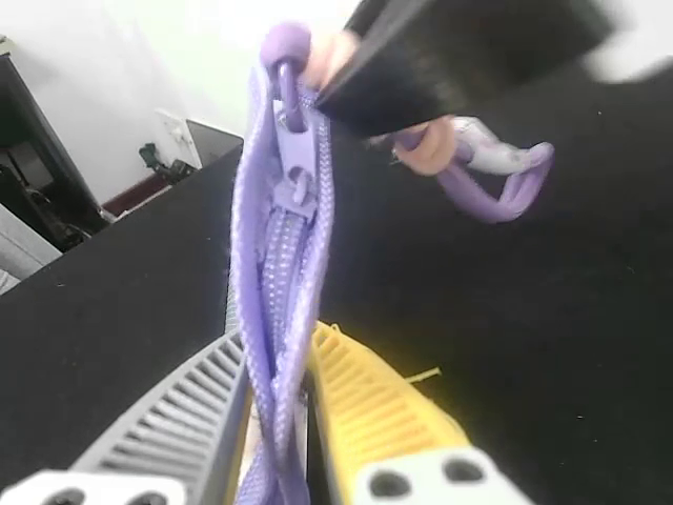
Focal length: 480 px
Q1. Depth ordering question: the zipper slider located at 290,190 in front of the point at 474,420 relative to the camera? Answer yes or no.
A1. yes

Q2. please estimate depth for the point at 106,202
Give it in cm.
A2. 163.3 cm

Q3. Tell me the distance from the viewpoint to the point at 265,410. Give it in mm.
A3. 107 mm

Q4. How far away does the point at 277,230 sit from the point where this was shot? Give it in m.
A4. 0.115 m

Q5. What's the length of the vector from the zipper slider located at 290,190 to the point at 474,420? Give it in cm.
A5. 20.8 cm

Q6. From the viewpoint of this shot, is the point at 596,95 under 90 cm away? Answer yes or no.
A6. yes

